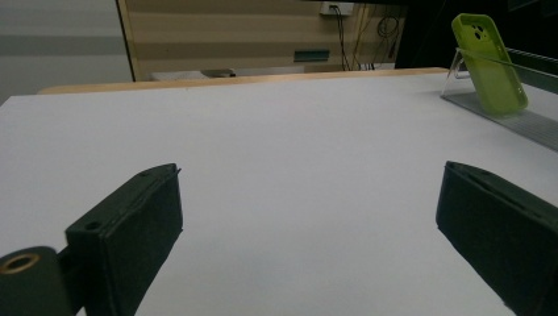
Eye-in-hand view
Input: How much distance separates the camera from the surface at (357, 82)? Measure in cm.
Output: 47.4 centimetres
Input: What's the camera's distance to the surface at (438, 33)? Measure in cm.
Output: 132.3 centimetres
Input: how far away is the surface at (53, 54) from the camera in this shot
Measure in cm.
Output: 114.1 centimetres
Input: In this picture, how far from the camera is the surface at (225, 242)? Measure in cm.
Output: 18.1 centimetres
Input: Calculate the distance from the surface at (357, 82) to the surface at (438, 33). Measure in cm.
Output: 114.2 centimetres
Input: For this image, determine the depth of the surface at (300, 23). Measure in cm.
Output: 144.3 centimetres
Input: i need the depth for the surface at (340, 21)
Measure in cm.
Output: 150.8 centimetres
